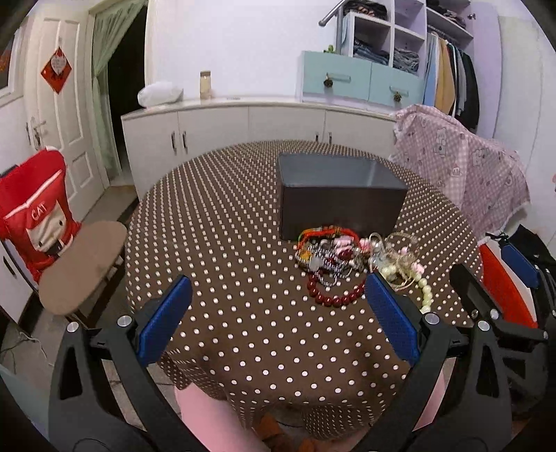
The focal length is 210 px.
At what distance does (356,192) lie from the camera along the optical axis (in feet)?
0.66

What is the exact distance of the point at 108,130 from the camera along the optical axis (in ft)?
5.26

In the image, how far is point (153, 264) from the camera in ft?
0.61

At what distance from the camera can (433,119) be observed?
743 millimetres

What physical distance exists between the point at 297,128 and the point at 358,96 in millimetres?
402

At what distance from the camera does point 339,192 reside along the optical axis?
200mm

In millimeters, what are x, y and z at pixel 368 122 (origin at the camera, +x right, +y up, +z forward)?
(456, 475, 961)

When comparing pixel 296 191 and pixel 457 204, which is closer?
pixel 296 191

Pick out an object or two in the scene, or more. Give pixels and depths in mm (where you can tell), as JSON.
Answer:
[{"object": "pale pearl bracelet", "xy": [426, 296]}, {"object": "round polka-dot table", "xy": [226, 243], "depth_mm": 221}, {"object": "open dark box", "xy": [341, 195], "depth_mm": 202}, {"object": "red cushion", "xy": [38, 212]}, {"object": "dark red bead bracelet", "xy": [336, 302]}]

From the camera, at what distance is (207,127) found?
3.213 ft

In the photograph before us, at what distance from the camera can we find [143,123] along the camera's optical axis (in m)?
0.93

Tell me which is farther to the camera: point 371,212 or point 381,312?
point 371,212

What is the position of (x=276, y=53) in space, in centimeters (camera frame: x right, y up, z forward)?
(-1.9, 105.6, 111.4)

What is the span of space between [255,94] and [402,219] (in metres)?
1.34

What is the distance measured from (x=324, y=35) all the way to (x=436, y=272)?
1.50 meters

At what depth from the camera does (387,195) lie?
0.21 meters

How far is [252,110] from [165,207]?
83.2cm

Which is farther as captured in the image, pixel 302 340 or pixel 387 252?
pixel 387 252
